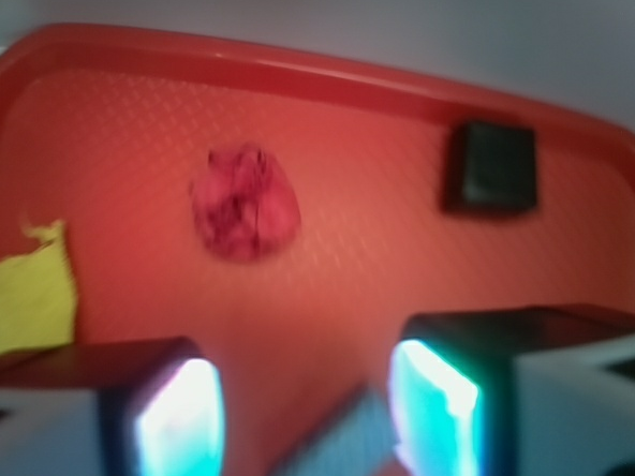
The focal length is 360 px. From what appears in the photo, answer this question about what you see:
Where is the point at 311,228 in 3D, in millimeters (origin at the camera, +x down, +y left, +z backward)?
(-5, 3, -187)

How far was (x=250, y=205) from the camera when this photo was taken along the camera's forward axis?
185 millimetres

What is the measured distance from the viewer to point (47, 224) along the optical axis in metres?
0.173

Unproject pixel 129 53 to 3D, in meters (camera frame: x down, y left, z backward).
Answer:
(-0.099, 0.101, -0.180)

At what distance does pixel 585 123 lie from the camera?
19.8 cm

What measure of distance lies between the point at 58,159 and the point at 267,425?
17.6 centimetres

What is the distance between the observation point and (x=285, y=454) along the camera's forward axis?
0.561 ft

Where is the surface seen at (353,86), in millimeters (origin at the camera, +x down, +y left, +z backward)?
(-81, -19, -189)

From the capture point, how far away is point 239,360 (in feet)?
0.576

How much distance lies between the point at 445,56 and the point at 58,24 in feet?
0.698

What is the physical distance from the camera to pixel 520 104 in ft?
0.638

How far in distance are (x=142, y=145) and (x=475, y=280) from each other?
19.4 centimetres

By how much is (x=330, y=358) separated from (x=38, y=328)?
0.146m

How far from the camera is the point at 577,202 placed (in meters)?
0.206

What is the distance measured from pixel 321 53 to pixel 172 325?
0.161 m

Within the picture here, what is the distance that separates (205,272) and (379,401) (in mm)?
104

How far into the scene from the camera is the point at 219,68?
184 mm

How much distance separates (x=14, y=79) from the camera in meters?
0.177
